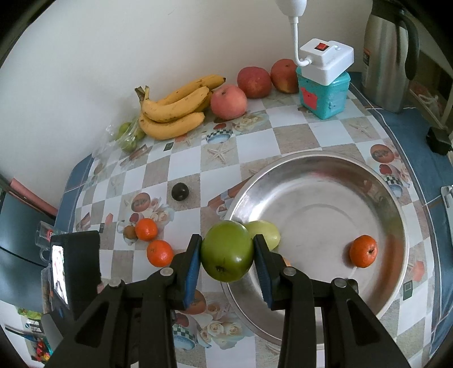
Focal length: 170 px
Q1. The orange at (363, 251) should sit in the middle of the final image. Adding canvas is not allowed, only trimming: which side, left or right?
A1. left

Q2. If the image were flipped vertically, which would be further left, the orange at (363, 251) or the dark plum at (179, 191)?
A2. the dark plum

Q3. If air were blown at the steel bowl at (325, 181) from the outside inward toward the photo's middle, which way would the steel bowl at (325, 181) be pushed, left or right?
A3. left

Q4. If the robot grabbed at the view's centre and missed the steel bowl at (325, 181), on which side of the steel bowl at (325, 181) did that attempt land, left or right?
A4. left

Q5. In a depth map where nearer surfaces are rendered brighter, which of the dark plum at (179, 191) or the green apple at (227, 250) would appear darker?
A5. the dark plum

